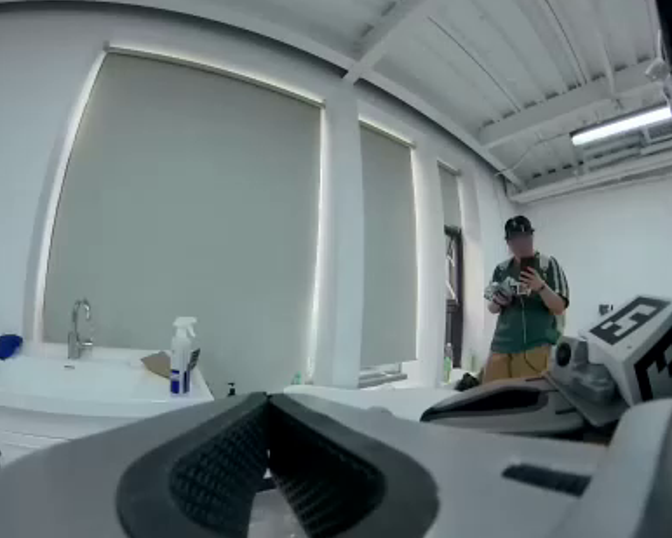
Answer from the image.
In this picture, how far from the camera is the spot at pixel (336, 272) (centimeters)? -> 162 centimeters.
Checking: how far is the spot at pixel (157, 150) from my camera right now (centimeters)? -> 115 centimeters.
So how far away from us is the spot at pixel (378, 352) in this picture (centimeters)? -> 201 centimeters.
What distance is the spot at pixel (152, 67) from the camera at (centimeters)? -> 113 centimeters.
What depth would a depth sensor at the camera report for the spot at pixel (458, 73) (centimeters)? -> 200 centimeters.
distance from camera to the spot at pixel (302, 37) (centimeters)? -> 141 centimeters.
Say the depth of the spot at pixel (235, 26). In centimeters, please. -> 134 centimeters.
